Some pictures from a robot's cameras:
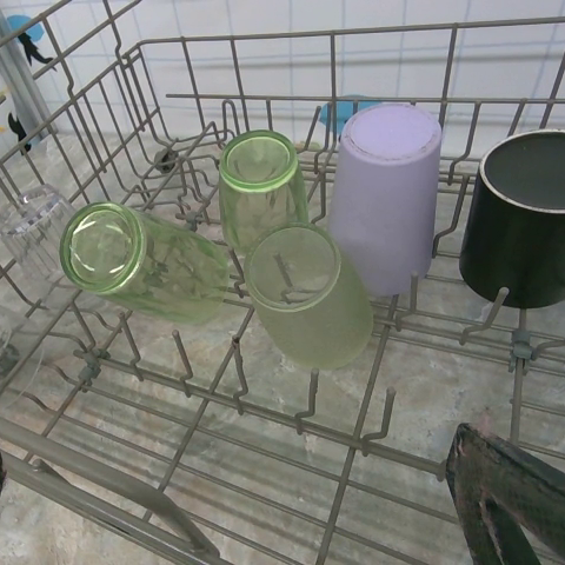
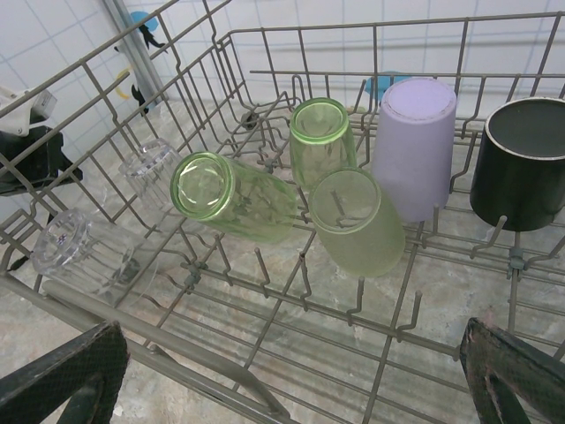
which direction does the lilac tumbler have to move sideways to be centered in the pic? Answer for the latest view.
left
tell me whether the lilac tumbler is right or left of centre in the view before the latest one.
right
